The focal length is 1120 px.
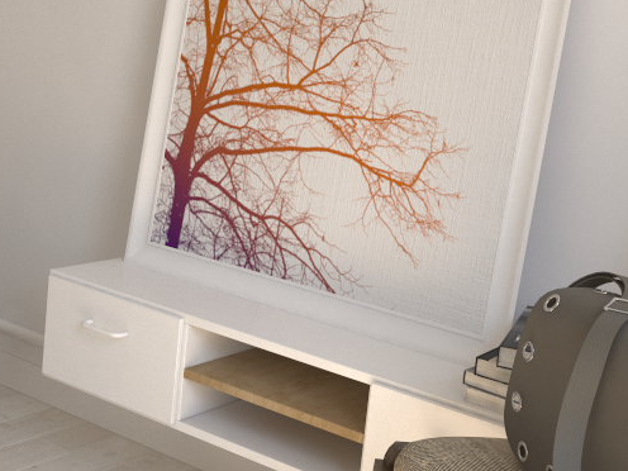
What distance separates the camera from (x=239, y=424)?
200 cm

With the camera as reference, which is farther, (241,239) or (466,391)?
(241,239)

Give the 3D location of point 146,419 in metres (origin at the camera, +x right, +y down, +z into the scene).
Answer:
(-0.37, 0.40, 2.49)

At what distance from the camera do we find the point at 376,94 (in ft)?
6.33

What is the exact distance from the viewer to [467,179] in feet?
5.99

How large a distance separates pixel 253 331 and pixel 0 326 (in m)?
1.08

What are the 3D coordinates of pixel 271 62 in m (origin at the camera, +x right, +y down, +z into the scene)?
(-0.08, -0.32, 2.06)

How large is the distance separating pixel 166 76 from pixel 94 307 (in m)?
0.48

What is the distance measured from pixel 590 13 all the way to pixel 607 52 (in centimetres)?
7

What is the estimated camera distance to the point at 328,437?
78.0 inches

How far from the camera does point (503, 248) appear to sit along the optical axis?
5.87 ft

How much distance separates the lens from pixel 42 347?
2.67 metres

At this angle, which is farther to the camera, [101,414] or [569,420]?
[101,414]

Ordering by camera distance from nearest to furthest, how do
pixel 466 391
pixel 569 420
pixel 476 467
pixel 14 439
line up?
1. pixel 569 420
2. pixel 476 467
3. pixel 466 391
4. pixel 14 439

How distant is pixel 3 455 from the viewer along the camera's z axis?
7.82ft

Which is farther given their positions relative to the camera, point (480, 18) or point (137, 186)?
point (137, 186)

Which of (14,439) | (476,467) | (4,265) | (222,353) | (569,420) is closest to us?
(569,420)

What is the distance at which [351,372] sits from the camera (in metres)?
1.75

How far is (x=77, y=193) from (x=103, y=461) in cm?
60

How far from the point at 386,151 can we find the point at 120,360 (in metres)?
0.61

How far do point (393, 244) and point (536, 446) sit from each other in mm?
686

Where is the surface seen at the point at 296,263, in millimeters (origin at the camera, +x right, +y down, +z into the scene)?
(-30, 51, 2026)

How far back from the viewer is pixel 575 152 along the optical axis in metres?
1.84
